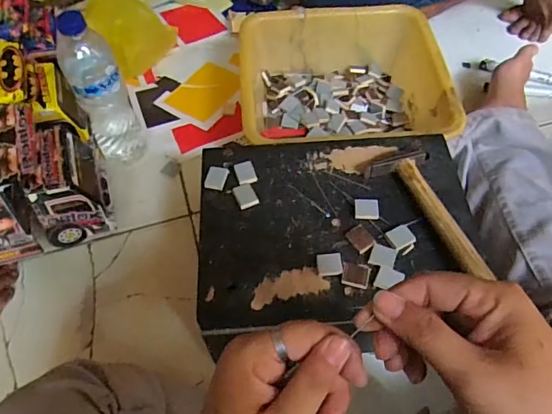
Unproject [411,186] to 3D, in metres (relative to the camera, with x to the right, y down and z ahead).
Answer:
(0.138, -0.021, 0.464)

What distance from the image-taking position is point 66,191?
0.514m

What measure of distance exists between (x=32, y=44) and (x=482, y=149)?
636mm

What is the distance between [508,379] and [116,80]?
536mm

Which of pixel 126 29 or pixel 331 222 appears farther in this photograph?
pixel 126 29

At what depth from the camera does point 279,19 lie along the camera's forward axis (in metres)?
0.682

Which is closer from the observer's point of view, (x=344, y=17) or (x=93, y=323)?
(x=93, y=323)

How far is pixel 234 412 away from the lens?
221 millimetres

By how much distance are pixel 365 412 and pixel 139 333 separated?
10.58 inches

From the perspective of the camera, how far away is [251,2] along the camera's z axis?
0.897 m

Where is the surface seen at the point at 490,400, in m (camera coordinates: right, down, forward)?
(0.090, 0.081, 0.191)

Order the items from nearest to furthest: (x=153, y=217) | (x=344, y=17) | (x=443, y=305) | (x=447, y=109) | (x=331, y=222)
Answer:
(x=443, y=305)
(x=331, y=222)
(x=447, y=109)
(x=153, y=217)
(x=344, y=17)

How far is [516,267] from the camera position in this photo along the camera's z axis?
18.63 inches

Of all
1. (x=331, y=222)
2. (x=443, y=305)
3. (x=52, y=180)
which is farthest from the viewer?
(x=52, y=180)

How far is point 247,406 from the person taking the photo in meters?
0.221

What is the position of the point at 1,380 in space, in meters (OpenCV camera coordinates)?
(-0.308, 0.194, 0.510)

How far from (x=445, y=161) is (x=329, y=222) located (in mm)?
152

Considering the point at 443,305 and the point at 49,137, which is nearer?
the point at 443,305

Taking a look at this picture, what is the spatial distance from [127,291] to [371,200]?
1.050ft

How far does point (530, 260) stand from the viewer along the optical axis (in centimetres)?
46.6

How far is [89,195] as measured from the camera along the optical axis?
1.766 feet

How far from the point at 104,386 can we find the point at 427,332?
0.945ft

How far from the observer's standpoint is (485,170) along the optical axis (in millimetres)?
585
